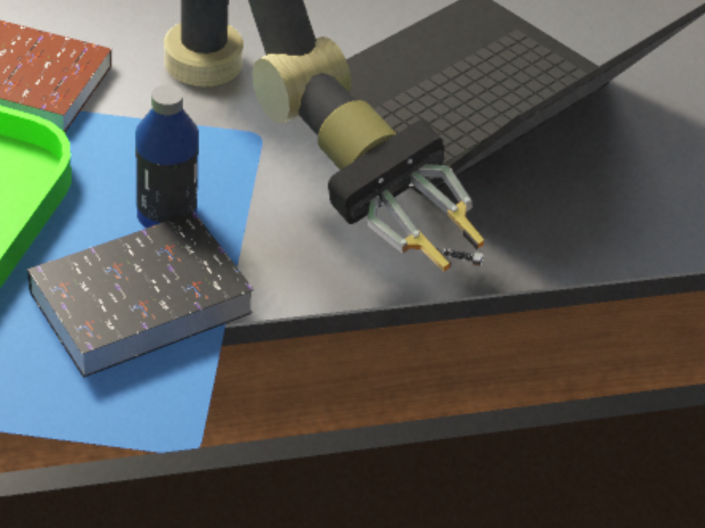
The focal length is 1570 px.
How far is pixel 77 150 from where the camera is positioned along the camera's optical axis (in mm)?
1636

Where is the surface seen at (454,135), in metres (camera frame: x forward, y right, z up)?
(1.685, 0.109, 0.138)

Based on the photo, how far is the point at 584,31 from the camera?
6.118 feet

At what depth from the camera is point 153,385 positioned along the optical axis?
141.6 centimetres

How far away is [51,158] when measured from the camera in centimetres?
161.9

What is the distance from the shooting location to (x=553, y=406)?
46.05 inches

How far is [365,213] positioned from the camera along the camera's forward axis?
58.85 inches

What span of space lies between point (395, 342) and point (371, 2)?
69.9cm

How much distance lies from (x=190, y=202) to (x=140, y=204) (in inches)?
1.94

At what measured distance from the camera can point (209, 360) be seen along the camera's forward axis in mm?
1443

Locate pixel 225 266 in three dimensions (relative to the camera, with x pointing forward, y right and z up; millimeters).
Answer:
(1486, -121, -2)

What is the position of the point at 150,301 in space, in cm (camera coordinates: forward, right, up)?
(144.5, -18.7, -3.5)

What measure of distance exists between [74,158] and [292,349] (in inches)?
32.44

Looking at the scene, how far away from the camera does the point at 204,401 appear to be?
1408mm

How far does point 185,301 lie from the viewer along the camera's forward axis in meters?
1.449
